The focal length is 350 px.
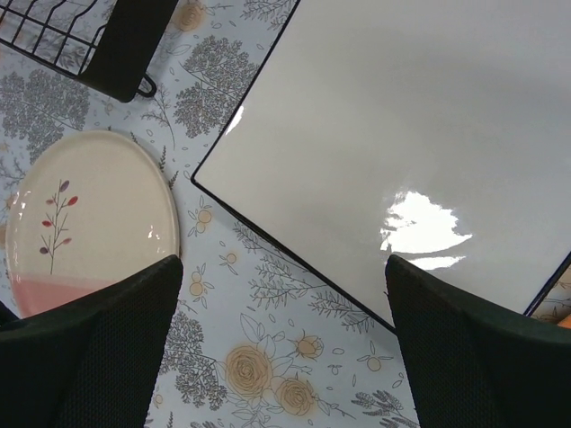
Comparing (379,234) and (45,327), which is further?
(379,234)

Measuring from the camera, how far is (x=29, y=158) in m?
0.379

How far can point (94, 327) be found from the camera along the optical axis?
0.082m

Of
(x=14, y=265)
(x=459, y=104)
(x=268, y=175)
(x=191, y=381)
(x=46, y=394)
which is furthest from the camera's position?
(x=14, y=265)

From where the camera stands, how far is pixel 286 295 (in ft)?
0.869

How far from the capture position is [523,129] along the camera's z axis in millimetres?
184

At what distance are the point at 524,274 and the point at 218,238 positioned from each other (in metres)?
0.209

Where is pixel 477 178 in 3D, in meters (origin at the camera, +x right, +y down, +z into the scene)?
(0.104, -0.019, 0.191)

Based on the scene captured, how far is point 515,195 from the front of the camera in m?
0.183

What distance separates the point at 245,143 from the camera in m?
0.241

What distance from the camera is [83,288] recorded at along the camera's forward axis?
12.88 inches

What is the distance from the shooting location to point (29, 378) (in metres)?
0.061

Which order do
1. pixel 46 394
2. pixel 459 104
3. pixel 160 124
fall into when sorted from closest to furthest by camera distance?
pixel 46 394 < pixel 459 104 < pixel 160 124

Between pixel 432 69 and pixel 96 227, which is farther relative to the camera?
pixel 96 227

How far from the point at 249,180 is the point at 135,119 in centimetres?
16.3

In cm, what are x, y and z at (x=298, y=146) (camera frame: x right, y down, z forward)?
(0.8, -4.4, 22.9)

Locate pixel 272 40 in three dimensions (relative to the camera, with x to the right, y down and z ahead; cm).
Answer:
(-1.0, -14.0, 28.6)

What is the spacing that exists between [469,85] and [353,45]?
2.90 inches

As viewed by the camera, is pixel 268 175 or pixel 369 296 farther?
pixel 268 175

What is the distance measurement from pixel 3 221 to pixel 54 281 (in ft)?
0.375

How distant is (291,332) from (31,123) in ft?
1.178

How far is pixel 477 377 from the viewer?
0.251 ft

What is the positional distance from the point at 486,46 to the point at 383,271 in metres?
0.138
